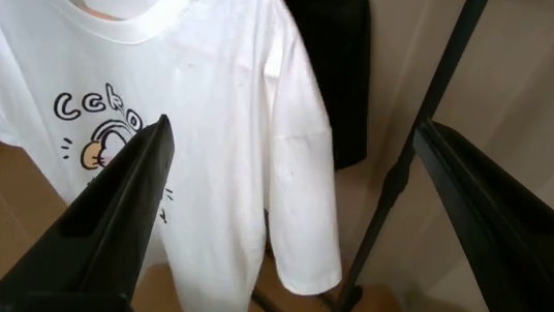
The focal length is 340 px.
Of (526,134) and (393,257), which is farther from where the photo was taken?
(393,257)

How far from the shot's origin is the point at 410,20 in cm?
65.0

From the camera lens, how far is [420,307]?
1130mm

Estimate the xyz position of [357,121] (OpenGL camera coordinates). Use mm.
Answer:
(176, 76, -728)

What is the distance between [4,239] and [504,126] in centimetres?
163.1

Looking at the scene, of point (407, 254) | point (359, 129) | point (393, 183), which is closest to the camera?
point (393, 183)

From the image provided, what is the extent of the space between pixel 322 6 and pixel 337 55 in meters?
0.09

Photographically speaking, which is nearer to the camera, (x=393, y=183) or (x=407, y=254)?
(x=393, y=183)

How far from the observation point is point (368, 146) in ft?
3.08

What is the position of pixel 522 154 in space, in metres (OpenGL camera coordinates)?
(0.461, 0.003, -0.621)

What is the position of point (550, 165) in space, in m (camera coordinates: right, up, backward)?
(0.493, -0.018, -0.597)

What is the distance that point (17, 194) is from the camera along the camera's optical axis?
137.6 centimetres

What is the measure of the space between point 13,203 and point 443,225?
160.2cm

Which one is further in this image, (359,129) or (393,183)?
(359,129)

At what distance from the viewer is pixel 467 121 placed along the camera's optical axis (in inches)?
25.47

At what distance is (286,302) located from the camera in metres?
1.17

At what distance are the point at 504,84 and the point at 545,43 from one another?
0.08m

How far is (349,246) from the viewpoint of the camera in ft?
4.20

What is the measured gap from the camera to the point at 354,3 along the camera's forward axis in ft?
1.85

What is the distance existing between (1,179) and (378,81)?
5.306 ft

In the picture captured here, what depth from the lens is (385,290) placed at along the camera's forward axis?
1229 mm

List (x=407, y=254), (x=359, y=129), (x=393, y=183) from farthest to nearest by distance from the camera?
(x=407, y=254)
(x=359, y=129)
(x=393, y=183)
